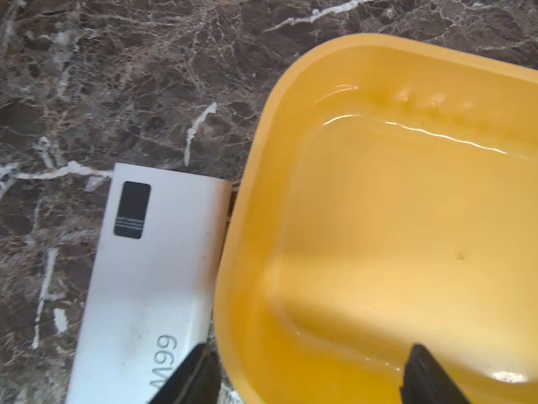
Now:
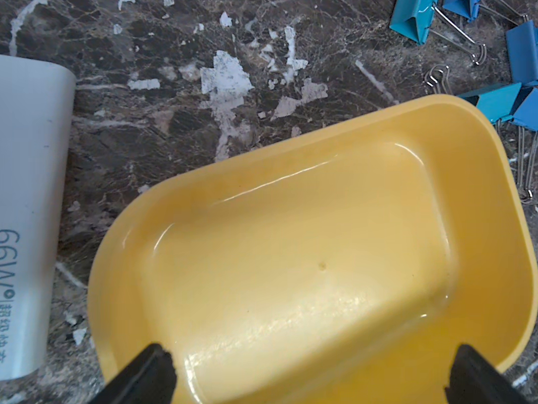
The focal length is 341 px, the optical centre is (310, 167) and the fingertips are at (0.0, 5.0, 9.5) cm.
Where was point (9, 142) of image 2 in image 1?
[176, 252]
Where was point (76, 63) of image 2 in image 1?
[233, 166]
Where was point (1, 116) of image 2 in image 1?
[172, 228]
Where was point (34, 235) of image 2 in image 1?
[187, 342]
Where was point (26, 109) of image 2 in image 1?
[189, 223]
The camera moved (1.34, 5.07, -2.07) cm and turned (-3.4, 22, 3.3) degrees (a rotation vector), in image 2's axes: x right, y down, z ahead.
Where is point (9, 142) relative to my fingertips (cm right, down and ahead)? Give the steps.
Match in image 1: (176, 252)
Lens distortion: small
With the camera's turn undone = (176, 252) rotated by (3.4, -22, -3.3) degrees = (-2, 265)
Parallax in y = 265 - 142 = 123 px
Pixels from centre = 265 - 167 = 98 px
Depth = (focal length · move down - pixels from centre · move ahead) / parallax = (341 · 5.07 - 98 · (-2.07)) / 123 = (1728.87 - (-202.86)) / 123 = 1931.73 / 123 = 15.7 cm
Right of the camera = (x - centre x) · depth / focal length = (9 - 310) · 15.7 / 341 = -13.9 cm
Down from the camera = (y - centre y) · depth / focal length = (142 - 167) · 15.7 / 341 = -1.2 cm
From the fingertips = (right, down, depth) - fingertips = (-13.9, -1.2, 15.7) - (0.0, 5.0, 9.5) = (-13.9, -6.2, 6.2) cm
Between the fingers? no
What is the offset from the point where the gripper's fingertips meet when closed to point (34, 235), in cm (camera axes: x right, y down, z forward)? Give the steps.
Match in image 1: (187, 342)
Lens distortion: small
With the camera's turn undone = (187, 342) rotated by (3.4, -22, -3.3) degrees = (27, 369)
Parallax in y = 369 - 235 = 134 px
Pixels from centre = 369 - 167 = 202 px
Depth = (focal length · move down - pixels from centre · move ahead) / parallax = (341 · 5.07 - 202 · (-2.07)) / 134 = (1728.87 - (-418.14)) / 134 = 2147.01 / 134 = 16.0 cm
Right of the camera ≈ -13.0 cm
Down from the camera ≈ 3.0 cm
From the fingertips = (right, down, depth) - fingertips = (-13.0, 3.0, 16.0) - (0.0, 5.0, 9.5) = (-13.0, -2.0, 6.5) cm
Between the fingers? no
